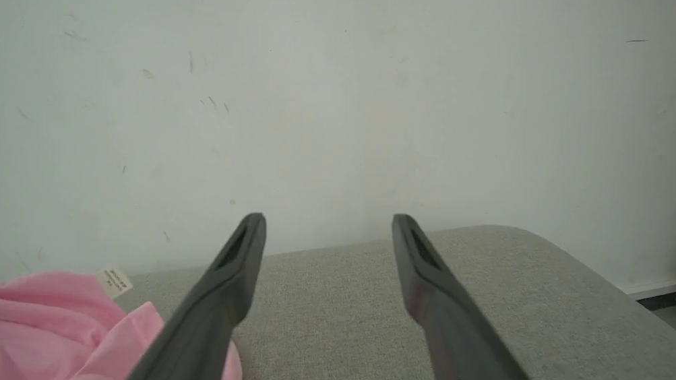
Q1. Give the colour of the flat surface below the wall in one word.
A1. Grey

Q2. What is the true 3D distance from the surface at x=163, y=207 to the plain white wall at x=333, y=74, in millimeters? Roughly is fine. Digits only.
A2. 353

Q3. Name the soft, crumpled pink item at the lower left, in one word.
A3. Cloth

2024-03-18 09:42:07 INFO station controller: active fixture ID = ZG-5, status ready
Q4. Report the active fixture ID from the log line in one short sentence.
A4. The active fixture ID is ZG-5.

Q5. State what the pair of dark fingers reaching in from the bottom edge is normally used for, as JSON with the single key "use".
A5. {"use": "gripping objects"}

